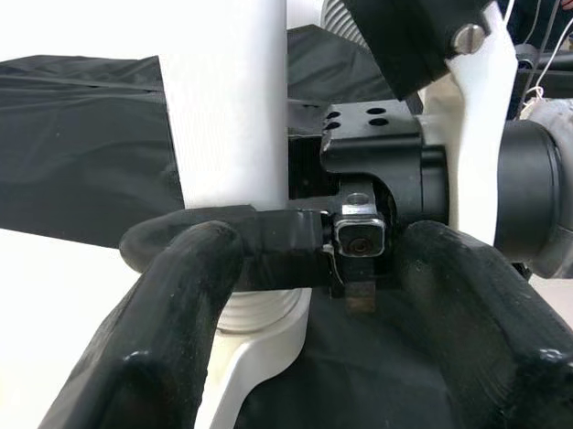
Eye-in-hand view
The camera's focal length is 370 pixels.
If you stretched a string from the leg near (230, 105) straight to the spot at pixel (215, 301), how long would it be? Reply in plain English. Answer: From the leg near (230, 105) to the spot at pixel (215, 301) it is 2.2 in.
In this image, is the spot at pixel (215, 301) over 2 in away from the camera? Answer: yes
Give me the depth of the leg near (230, 105). Reply in plain English. Answer: The estimated depth of the leg near (230, 105) from the camera is 4.2 in.
